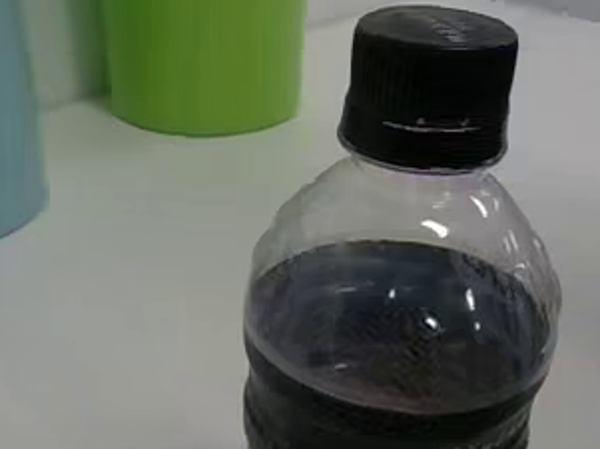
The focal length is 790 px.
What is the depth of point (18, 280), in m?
0.41
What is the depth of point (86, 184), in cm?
50.8
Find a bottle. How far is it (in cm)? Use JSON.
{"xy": [399, 340], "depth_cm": 14.8}
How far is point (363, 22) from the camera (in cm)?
14.0
